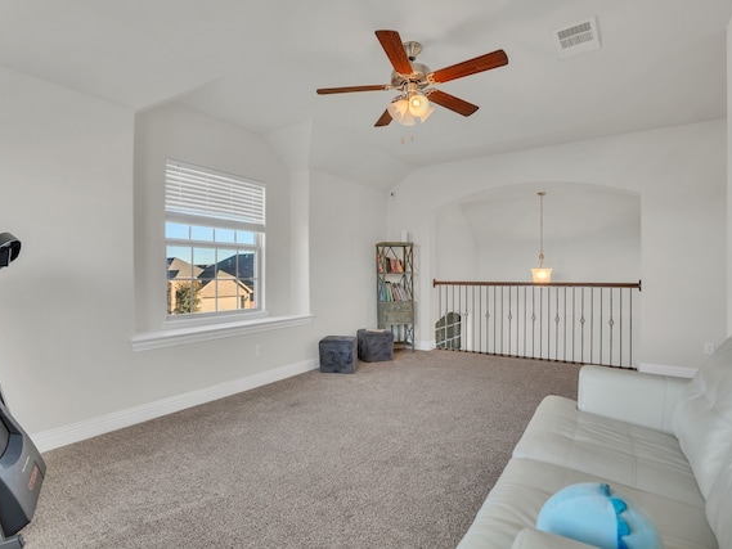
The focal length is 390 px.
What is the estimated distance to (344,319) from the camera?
514 centimetres

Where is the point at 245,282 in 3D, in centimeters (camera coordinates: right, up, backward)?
(-133, -8, -427)

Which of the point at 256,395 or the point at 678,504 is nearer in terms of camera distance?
the point at 678,504

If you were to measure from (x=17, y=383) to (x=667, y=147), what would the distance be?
19.7 feet

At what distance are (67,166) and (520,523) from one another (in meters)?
3.25

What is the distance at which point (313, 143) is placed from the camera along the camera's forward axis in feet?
13.8

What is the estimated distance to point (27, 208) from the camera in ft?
8.10

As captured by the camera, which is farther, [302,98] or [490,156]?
[490,156]

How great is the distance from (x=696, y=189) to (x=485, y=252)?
4284 mm

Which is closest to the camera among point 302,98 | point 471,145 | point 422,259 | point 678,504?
point 678,504

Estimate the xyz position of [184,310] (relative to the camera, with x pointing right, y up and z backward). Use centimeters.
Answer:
(-172, -34, -368)

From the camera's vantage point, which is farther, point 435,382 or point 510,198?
point 510,198

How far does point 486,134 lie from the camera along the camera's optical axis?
14.2 feet

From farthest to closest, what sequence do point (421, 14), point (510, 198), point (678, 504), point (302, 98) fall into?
1. point (510, 198)
2. point (302, 98)
3. point (421, 14)
4. point (678, 504)

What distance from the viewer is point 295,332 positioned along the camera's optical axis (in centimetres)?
441

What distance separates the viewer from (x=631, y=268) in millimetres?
6860

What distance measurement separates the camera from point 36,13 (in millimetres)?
2088

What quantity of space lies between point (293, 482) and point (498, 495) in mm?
1251

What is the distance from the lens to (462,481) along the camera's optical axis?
2.14 m

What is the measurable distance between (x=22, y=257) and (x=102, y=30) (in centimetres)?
148

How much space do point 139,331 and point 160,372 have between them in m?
0.42

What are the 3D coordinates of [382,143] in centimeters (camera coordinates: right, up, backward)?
(20, 156, -466)

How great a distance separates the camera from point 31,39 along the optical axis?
7.30ft
